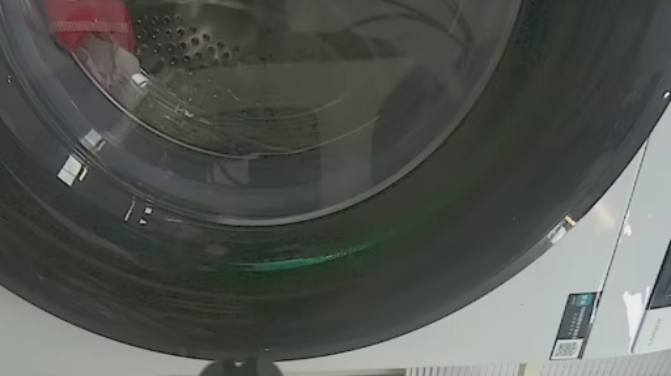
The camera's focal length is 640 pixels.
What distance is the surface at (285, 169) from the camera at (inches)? roughly 17.4 inches
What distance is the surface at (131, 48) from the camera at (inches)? roughly 18.2 inches
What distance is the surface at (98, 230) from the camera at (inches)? roughly 15.7 inches
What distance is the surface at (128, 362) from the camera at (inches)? roughly 19.3 inches
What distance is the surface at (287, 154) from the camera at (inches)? roughly 17.6 inches
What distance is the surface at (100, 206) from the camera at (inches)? roughly 15.7 inches
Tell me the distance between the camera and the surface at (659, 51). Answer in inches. roughly 13.9 inches
